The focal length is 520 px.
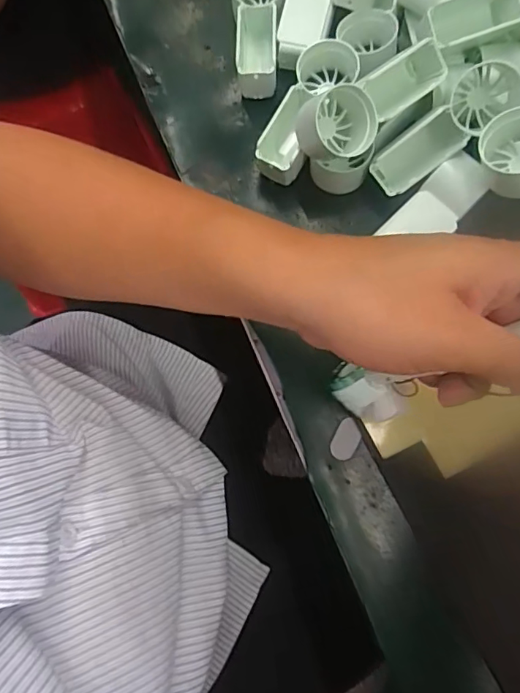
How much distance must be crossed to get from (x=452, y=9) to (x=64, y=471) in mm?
354

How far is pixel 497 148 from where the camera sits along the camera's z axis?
0.302 m

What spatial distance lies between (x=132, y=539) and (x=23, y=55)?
1.848ft

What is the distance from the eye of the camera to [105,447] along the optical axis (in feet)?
1.013

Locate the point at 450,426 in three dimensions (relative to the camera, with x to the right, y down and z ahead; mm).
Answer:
(111, 46, 311)

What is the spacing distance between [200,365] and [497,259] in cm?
30.9

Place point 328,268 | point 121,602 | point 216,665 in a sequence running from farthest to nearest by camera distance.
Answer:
point 216,665 → point 121,602 → point 328,268

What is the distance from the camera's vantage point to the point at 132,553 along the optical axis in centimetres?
29.8

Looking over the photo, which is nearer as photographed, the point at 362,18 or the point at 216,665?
the point at 362,18

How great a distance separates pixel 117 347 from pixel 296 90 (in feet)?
0.883

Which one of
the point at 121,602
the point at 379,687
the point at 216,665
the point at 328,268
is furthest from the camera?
the point at 379,687

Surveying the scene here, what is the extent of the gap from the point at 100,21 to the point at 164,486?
1.653 feet

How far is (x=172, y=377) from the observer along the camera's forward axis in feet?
1.545

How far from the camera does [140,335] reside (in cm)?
48.1

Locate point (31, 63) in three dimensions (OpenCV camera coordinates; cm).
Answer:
(-27.0, -33.4, 58.7)

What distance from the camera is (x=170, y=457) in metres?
0.354

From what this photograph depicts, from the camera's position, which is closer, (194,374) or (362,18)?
(362,18)

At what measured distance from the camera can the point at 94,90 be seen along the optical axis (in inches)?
24.36

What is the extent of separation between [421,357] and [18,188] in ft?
0.698

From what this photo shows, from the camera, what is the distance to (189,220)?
0.236m

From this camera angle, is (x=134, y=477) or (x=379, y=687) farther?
(x=379, y=687)

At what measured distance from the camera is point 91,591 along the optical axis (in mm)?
279

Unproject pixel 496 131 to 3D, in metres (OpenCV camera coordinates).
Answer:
(0.134, -0.123, 0.291)
